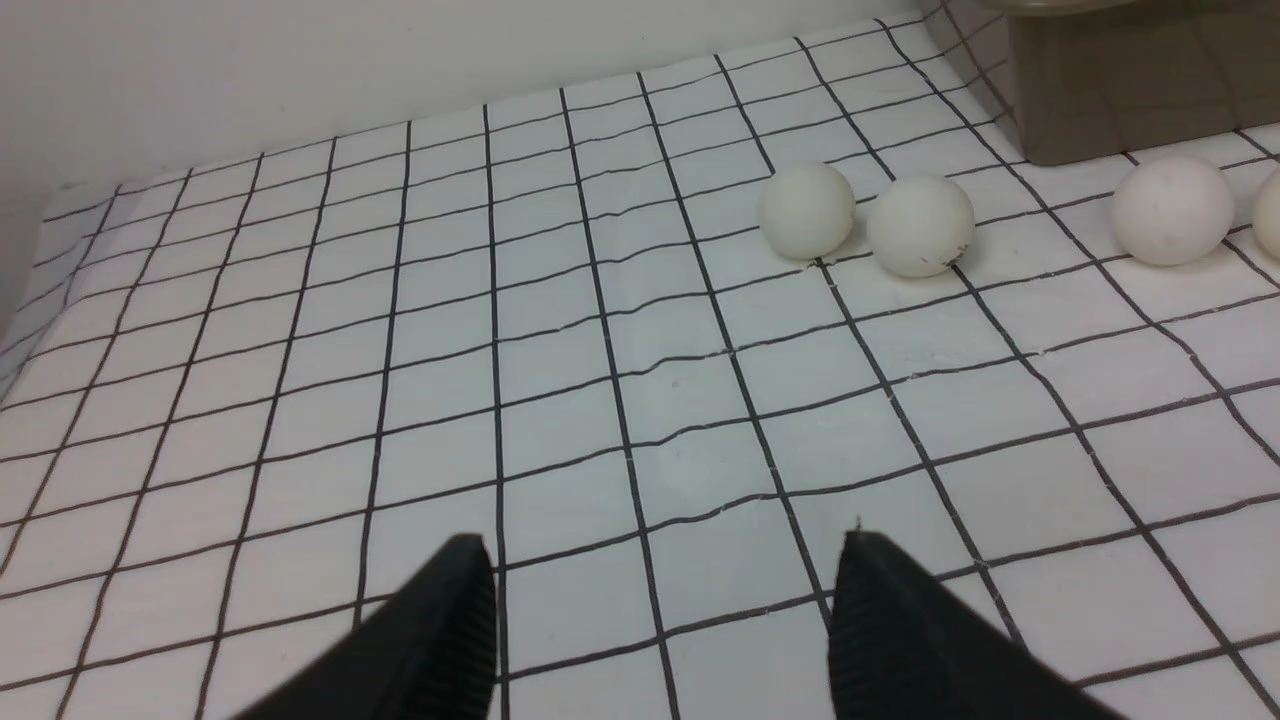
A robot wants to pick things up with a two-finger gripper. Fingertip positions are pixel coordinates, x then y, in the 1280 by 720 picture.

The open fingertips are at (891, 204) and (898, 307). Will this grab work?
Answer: Yes

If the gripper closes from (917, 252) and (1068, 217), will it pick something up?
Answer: No

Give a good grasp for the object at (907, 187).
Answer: [[847, 286], [999, 216]]

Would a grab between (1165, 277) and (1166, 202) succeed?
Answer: Yes

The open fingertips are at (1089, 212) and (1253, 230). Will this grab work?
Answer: Yes

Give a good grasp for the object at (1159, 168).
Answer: [[1092, 244], [1241, 225]]

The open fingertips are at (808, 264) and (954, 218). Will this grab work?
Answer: No

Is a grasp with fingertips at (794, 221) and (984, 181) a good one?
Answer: No

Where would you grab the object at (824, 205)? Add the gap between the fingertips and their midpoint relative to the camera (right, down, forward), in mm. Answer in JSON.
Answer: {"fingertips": [[732, 243], [873, 203]], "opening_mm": 65, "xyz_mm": [70, -65, 397]}

